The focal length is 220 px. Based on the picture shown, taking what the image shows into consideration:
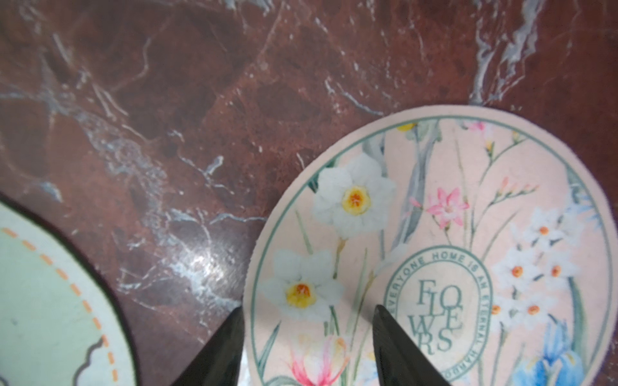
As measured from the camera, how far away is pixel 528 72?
92 millimetres

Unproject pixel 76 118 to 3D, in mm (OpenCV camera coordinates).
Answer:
(-90, -27, 84)

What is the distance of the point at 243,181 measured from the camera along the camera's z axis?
0.091 metres

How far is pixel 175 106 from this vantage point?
0.281 feet

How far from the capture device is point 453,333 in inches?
3.95

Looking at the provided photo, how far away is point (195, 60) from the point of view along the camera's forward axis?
0.084 meters

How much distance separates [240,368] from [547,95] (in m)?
0.160

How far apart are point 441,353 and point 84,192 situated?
169 millimetres

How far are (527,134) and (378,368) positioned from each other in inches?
4.27

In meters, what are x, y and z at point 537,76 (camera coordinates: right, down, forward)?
(0.099, -0.047, 0.093)

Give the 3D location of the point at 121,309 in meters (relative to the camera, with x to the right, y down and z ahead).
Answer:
(-0.081, 0.048, 0.094)

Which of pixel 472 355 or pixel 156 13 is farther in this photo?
pixel 472 355

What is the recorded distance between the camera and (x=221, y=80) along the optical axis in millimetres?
86

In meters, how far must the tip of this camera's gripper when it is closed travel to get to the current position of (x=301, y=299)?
0.007

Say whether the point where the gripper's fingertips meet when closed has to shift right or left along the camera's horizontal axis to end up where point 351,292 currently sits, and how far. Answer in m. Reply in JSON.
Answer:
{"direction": "right", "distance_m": 0.019}

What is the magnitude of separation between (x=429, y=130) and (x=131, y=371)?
6.37 inches

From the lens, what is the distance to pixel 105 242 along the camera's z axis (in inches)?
3.55

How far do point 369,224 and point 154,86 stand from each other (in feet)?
0.330

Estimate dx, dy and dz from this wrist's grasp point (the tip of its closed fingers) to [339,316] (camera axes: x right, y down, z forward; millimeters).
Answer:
(14, 1, 0)

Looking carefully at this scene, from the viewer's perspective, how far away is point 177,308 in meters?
0.095

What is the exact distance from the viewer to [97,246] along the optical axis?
3.54 inches

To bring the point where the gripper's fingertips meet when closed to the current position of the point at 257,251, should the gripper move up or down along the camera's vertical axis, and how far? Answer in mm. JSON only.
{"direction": "up", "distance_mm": 26}

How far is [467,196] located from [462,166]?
1.3 cm
